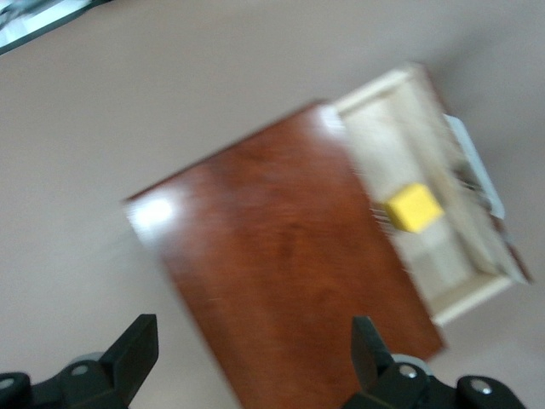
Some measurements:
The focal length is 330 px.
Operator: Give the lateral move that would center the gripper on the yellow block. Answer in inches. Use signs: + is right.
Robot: +7.7
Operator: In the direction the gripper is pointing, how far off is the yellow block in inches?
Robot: 11.2
